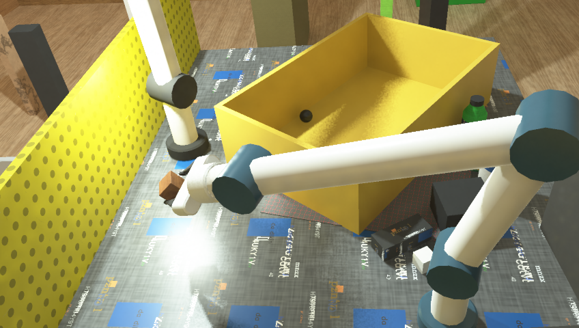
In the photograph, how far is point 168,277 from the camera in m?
0.98

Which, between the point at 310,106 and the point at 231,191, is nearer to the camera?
the point at 231,191

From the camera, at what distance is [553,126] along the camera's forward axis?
1.689 ft

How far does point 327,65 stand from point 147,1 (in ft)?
1.78

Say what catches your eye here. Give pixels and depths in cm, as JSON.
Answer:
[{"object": "block", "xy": [170, 186], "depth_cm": 90.0}, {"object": "box", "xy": [401, 237], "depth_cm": 95.0}, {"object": "ball", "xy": [306, 115], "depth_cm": 131.5}, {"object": "cube", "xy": [422, 259], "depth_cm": 91.3}]

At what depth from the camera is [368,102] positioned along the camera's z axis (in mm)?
1386

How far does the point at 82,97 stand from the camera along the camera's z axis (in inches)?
39.43

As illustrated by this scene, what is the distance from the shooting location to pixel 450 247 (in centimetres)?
70.9

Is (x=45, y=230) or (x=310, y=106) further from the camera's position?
(x=310, y=106)

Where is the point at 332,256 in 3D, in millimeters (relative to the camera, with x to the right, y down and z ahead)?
(84, 182, 978)

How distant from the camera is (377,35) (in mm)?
1456

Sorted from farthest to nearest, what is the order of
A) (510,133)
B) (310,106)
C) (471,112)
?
(310,106)
(471,112)
(510,133)

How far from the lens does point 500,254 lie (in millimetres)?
943

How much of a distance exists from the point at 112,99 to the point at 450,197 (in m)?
0.76

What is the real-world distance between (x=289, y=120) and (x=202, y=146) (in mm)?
246

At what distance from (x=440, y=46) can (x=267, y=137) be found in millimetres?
593

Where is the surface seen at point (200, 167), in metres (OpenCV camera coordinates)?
(-0.146, 0.005, 0.815)

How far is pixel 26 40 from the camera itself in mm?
2433
